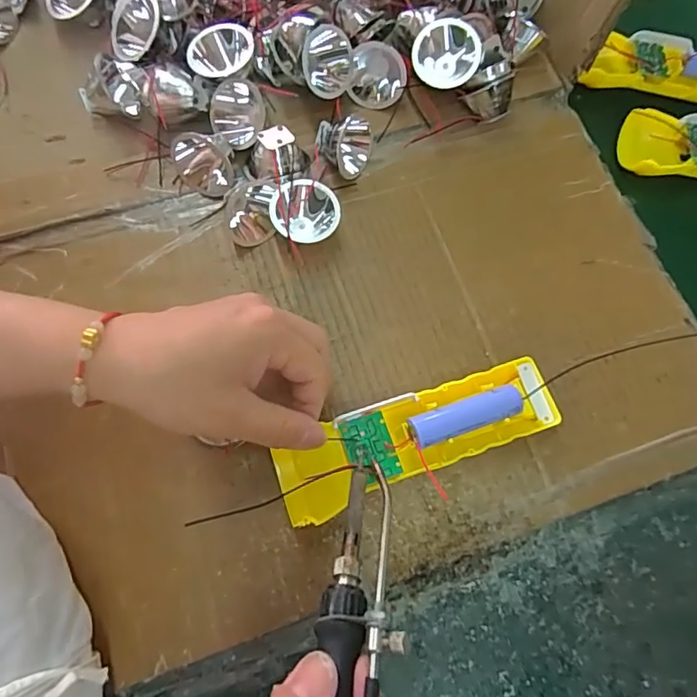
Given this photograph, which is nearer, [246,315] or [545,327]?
[246,315]

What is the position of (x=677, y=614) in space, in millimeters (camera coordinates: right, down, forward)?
(174, 139, 299)

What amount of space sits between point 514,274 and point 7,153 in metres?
0.335

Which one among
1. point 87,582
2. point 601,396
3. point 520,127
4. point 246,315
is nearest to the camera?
point 246,315

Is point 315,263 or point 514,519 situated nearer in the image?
point 514,519

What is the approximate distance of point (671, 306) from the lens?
337mm

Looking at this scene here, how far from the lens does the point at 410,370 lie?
32.6 centimetres

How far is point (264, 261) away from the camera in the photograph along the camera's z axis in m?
0.342

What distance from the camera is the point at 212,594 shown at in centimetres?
29.1

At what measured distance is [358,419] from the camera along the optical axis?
292 millimetres

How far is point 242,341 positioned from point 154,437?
105mm

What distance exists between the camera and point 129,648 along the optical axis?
282mm

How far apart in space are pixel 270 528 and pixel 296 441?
2.52 inches

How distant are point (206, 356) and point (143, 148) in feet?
0.611

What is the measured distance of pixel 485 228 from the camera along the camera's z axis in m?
0.352

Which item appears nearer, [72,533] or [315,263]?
[72,533]

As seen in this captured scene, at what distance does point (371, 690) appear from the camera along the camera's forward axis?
205 millimetres

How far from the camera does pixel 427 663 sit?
0.965 ft

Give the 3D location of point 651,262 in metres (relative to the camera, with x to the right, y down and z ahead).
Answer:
(0.196, -0.058, 0.346)

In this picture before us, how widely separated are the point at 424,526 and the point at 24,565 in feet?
0.643

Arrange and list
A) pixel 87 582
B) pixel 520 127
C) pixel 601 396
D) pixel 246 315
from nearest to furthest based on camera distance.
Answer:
pixel 246 315
pixel 87 582
pixel 601 396
pixel 520 127

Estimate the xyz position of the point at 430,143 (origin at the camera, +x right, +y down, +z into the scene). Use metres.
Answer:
(0.058, -0.146, 0.365)

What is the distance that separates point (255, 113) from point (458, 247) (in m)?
0.163
